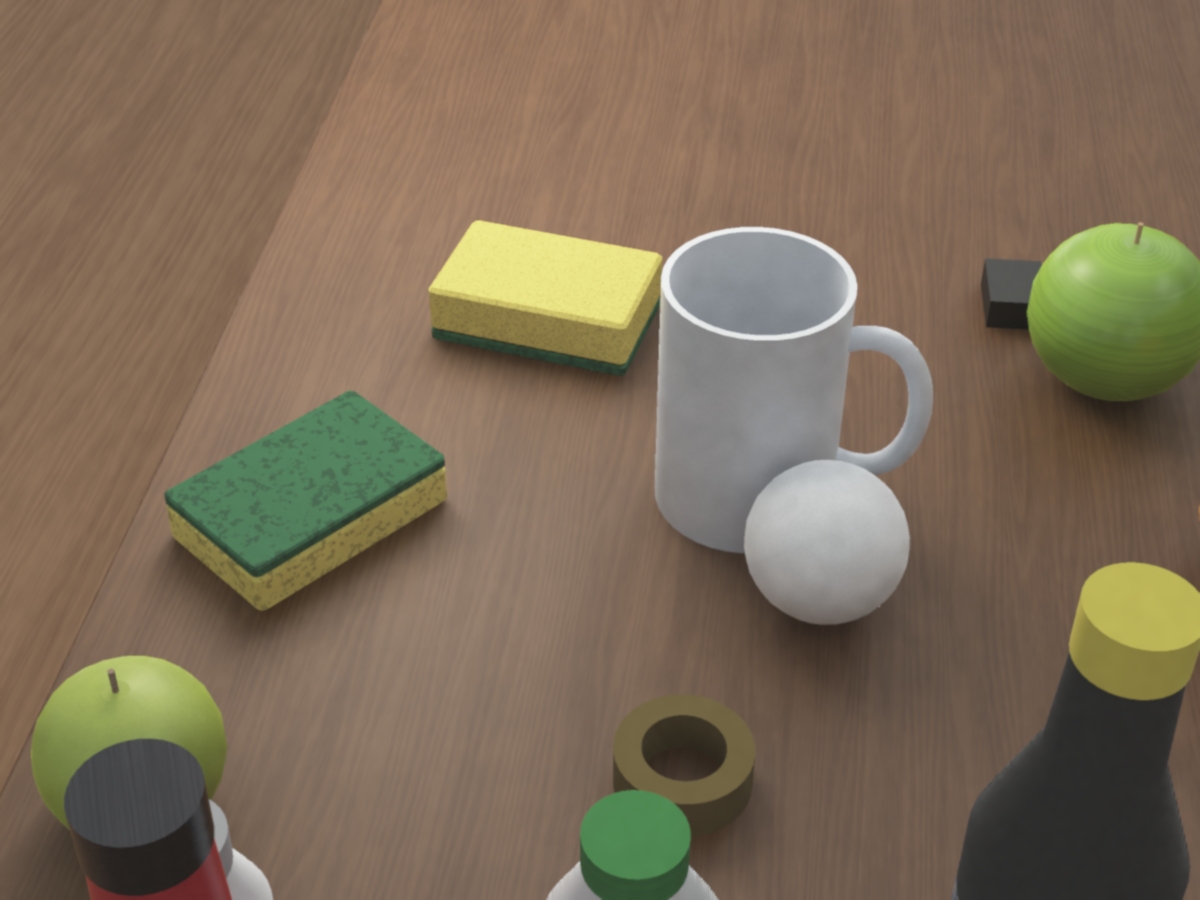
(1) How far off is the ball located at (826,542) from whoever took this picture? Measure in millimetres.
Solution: The camera is separated from the ball located at (826,542) by 716 millimeters.
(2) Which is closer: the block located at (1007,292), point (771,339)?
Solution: Comparing how far the block located at (1007,292) and point (771,339) are from the camera, the nearer is point (771,339).
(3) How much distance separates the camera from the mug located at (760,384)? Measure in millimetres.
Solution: The mug located at (760,384) lies at roughly 732 millimeters from the camera.
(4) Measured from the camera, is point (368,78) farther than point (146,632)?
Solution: Yes.
